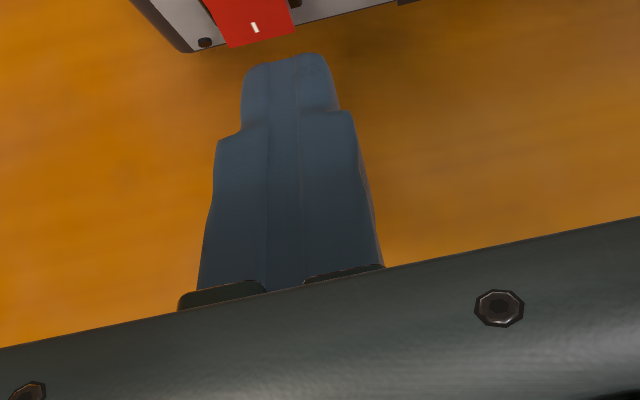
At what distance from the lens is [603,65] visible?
0.176m

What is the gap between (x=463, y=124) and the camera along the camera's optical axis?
179 mm

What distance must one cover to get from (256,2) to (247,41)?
0.014m

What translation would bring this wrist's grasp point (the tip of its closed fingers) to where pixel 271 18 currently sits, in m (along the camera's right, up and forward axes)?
(-0.006, 0.019, 0.003)

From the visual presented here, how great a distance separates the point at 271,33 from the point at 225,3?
16mm

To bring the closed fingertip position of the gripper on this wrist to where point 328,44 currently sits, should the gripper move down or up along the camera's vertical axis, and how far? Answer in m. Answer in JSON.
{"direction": "up", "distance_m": 0.022}

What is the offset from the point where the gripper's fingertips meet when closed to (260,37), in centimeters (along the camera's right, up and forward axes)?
(-0.9, 1.6, 0.8)

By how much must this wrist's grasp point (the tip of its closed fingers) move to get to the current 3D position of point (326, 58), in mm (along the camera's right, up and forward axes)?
(9, 17, 37)

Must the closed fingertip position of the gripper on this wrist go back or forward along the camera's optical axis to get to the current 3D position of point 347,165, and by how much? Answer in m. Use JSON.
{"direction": "back", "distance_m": 0.045}

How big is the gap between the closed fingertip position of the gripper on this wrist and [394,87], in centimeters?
4.5

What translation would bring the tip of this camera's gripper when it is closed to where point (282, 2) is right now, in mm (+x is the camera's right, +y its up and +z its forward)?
(-3, 22, -2)

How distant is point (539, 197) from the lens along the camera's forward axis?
0.173m

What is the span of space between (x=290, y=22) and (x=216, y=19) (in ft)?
0.061

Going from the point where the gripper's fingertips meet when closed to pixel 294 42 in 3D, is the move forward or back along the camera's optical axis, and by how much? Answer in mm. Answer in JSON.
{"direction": "forward", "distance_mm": 40}

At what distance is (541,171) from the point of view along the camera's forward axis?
0.571ft

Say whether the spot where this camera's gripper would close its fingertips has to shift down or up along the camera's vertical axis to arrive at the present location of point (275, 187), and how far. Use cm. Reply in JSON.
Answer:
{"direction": "down", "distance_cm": 2.4}

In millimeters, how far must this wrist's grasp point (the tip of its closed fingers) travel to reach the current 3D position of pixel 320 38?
46

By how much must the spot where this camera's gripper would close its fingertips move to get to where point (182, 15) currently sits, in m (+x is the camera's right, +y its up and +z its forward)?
(-0.029, 0.022, 0.008)

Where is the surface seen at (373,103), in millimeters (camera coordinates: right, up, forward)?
(16, 29, 184)

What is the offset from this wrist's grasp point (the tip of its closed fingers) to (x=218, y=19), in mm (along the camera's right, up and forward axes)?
(-18, 18, 0)
